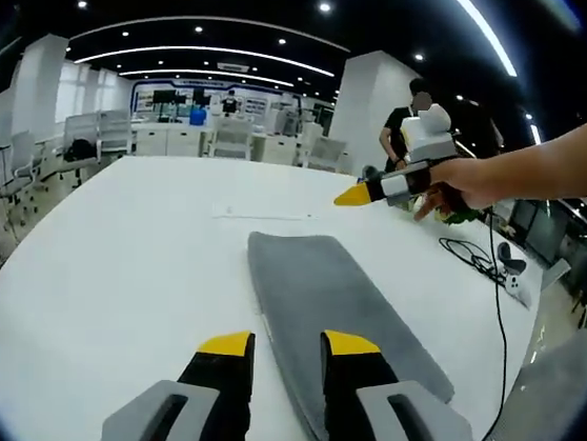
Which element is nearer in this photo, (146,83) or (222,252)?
(222,252)

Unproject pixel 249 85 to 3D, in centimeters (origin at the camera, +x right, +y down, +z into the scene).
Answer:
(-122.6, -378.5, 537.3)

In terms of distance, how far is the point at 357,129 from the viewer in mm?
3180

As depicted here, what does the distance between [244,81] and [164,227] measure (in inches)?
251.24

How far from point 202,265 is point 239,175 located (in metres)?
0.53

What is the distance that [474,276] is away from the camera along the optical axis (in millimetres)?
472

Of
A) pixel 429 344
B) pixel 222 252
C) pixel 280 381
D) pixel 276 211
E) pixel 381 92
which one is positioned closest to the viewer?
pixel 280 381

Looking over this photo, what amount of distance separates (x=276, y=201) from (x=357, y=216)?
0.25 metres

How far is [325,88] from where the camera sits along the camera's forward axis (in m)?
5.50

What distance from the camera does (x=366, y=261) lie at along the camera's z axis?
1.408ft

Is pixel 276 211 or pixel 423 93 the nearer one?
pixel 276 211

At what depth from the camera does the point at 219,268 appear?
1.035 ft

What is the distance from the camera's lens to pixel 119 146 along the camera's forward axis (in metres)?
1.87

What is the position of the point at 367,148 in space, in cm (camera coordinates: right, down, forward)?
(105.3, -103.4, 296.9)

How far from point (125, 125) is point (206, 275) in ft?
8.64

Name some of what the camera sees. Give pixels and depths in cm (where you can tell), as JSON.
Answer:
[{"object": "white table", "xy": [115, 260], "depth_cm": 26.0}, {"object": "black cable", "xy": [497, 293]}, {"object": "grey towel", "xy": [330, 302], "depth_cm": 28.1}, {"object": "person", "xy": [399, 134]}]

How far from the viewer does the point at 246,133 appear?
2501mm

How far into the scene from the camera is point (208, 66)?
4793 millimetres
